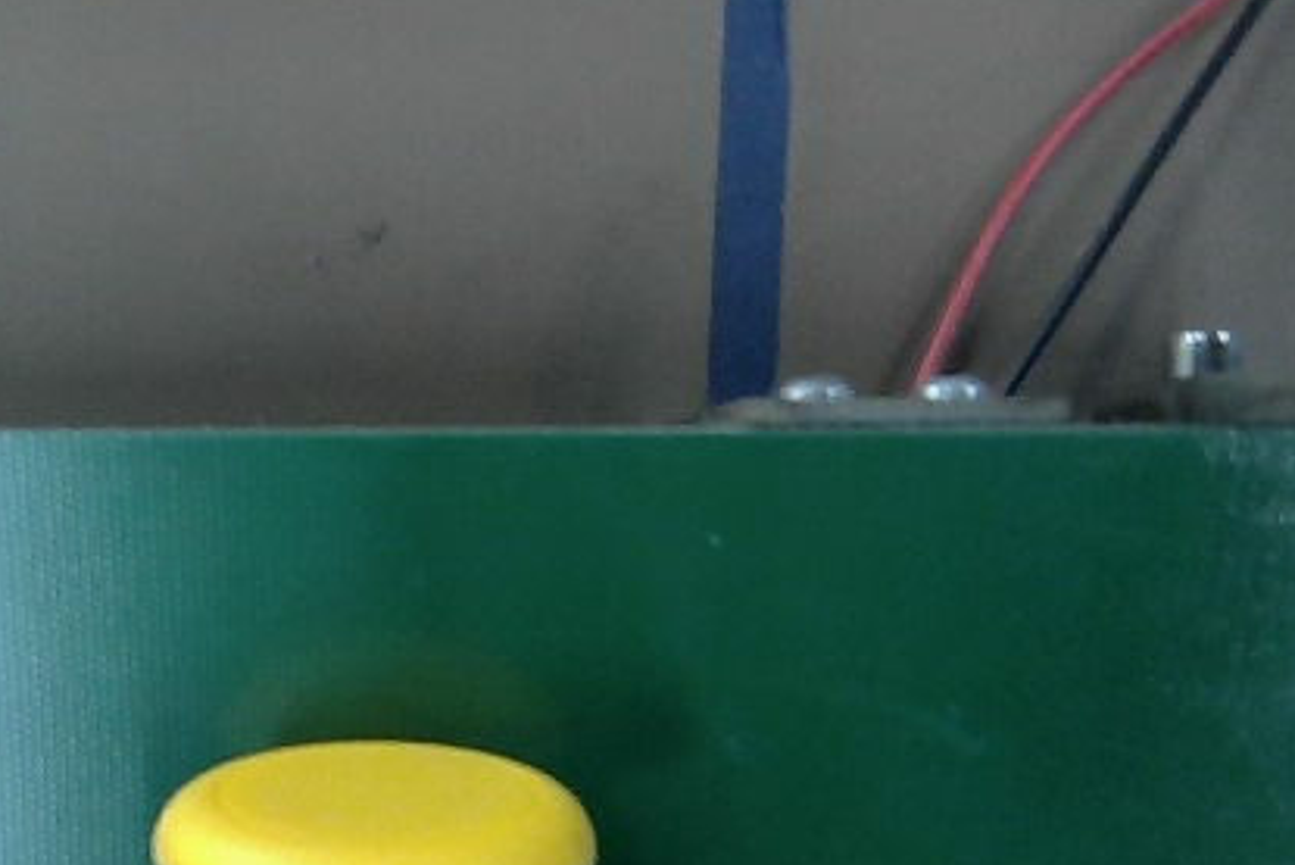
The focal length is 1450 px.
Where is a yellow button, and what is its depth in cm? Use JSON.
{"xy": [344, 847], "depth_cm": 12.6}
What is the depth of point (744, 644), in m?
0.150
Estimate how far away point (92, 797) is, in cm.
15.3
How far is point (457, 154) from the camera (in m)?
0.216
